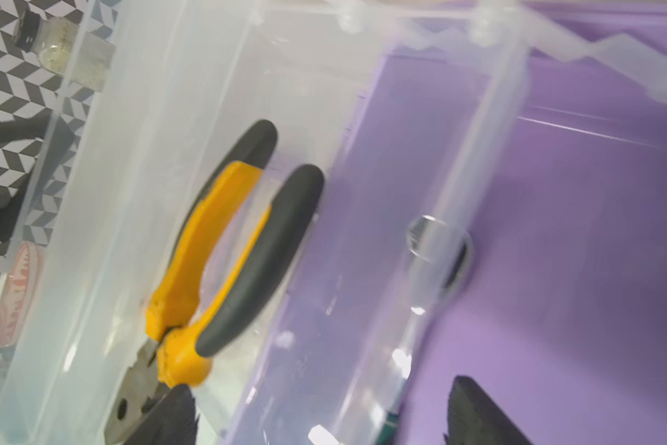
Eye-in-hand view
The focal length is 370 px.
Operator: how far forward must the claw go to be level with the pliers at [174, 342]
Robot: ~0.041 m
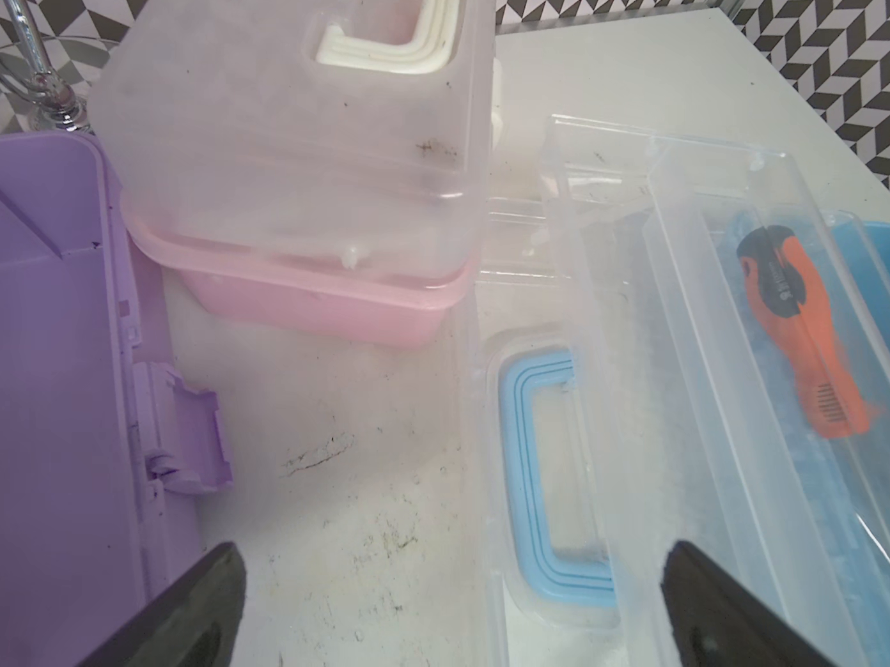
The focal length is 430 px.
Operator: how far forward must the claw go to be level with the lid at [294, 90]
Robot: ~0.110 m
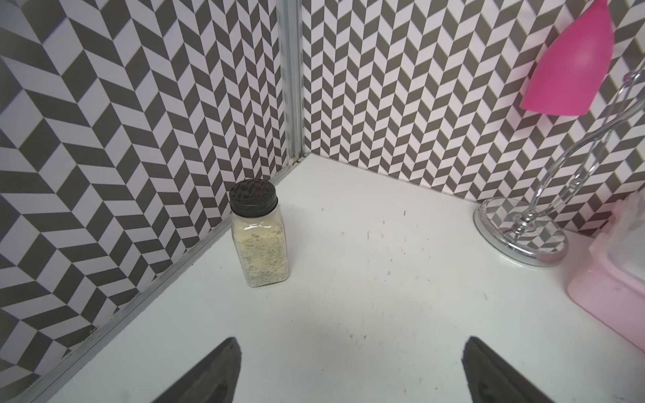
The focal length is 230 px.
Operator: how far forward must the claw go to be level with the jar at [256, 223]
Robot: ~0.138 m
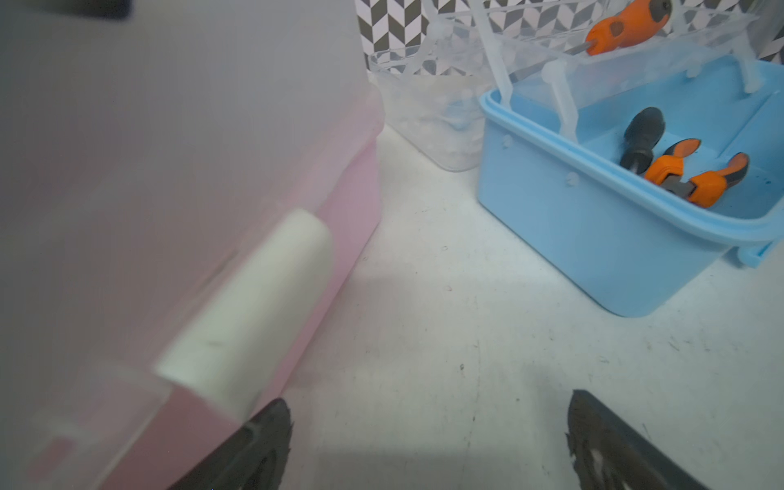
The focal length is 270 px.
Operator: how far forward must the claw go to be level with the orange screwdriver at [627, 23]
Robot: ~0.221 m
